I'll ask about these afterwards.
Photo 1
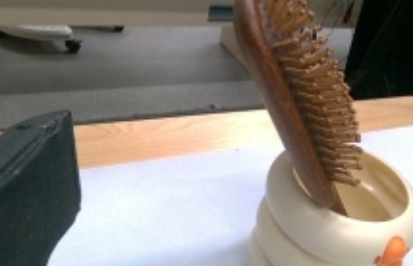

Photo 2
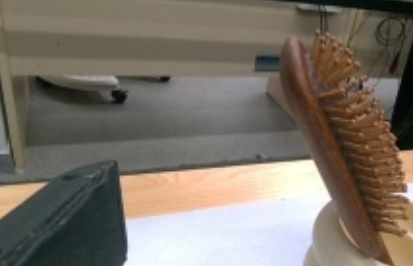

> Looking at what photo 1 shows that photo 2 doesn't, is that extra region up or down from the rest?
Down.
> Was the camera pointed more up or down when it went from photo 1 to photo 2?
Up.
